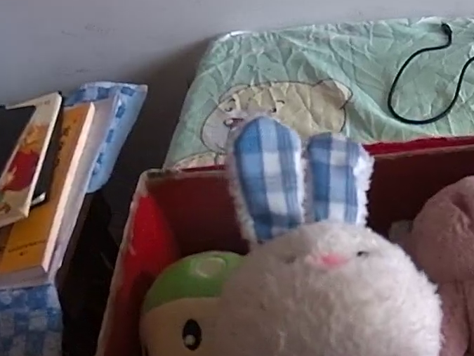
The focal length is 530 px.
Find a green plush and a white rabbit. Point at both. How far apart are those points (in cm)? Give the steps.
Green plush: at (179, 304), depth ≈ 23.4 cm
White rabbit: at (324, 333), depth ≈ 14.8 cm
Gap across the image ≈ 6.1 cm
Depth gap = 23.4 − 14.8 = 8.6 cm
Total distance = √(gap across the image² + depth gap²) = √(6.1² + 8.6²) = 10.5 cm
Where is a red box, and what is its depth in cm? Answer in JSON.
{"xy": [183, 212], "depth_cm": 30.0}
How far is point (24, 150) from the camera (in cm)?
51.0
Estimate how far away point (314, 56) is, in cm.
57.6
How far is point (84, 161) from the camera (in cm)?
52.4
